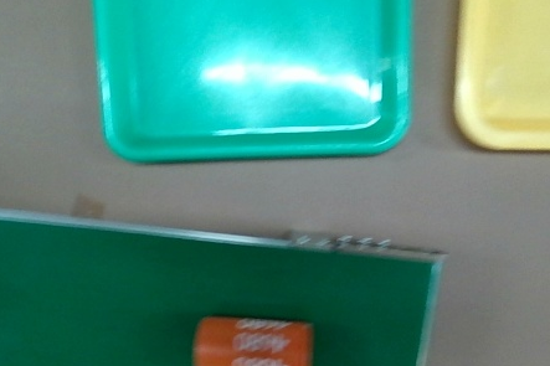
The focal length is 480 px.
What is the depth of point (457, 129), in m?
0.40
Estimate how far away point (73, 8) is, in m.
0.42
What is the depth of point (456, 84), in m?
0.38
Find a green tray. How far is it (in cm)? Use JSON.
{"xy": [247, 46], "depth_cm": 40.4}
